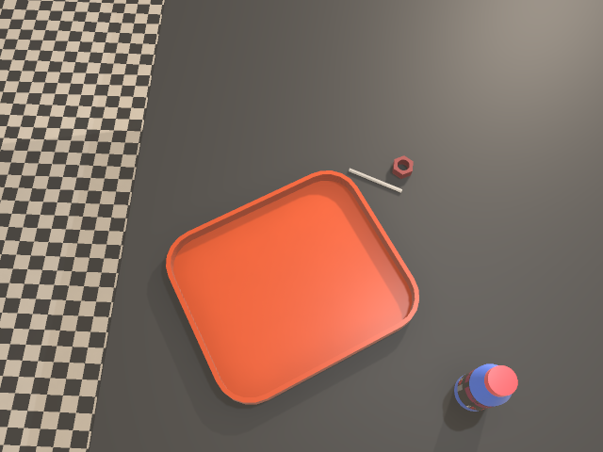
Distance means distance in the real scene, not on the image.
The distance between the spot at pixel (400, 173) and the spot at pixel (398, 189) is 22 mm.
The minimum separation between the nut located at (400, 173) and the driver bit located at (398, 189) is 15 mm.
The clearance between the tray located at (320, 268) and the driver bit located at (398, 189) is 17 mm.
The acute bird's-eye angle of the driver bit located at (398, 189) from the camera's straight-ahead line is 65 degrees.
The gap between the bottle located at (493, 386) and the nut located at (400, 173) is 270 mm.
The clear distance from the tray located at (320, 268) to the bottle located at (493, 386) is 88 mm.
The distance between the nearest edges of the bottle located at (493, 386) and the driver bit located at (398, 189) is 249 mm.
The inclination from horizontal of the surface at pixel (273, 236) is 0 degrees.
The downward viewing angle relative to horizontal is 68 degrees.
